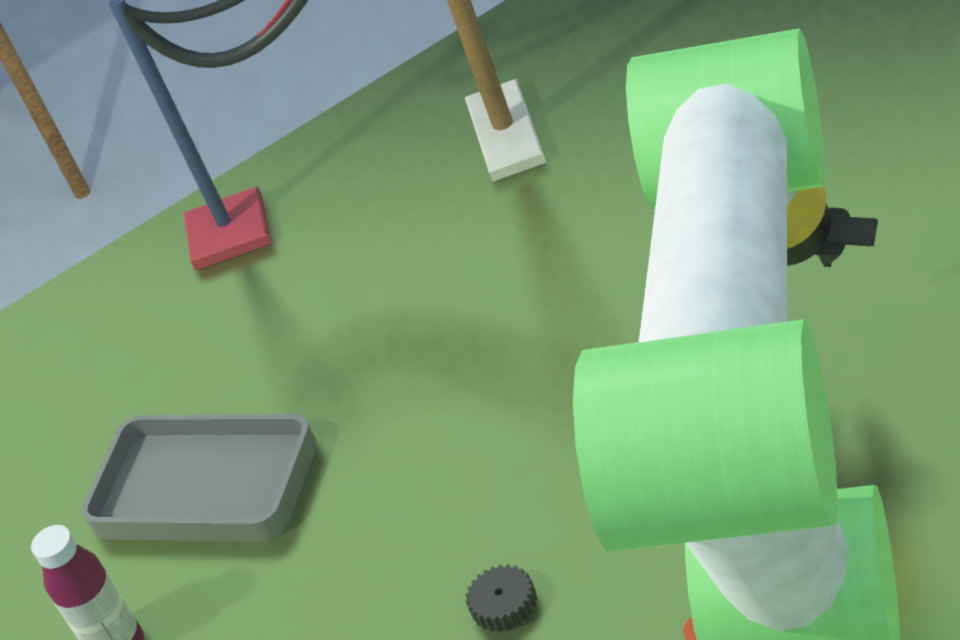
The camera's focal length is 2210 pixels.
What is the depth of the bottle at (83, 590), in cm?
158.4
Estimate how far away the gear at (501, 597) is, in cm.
159.2
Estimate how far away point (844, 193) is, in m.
1.82
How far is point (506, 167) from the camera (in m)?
1.95
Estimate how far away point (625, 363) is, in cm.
107.1
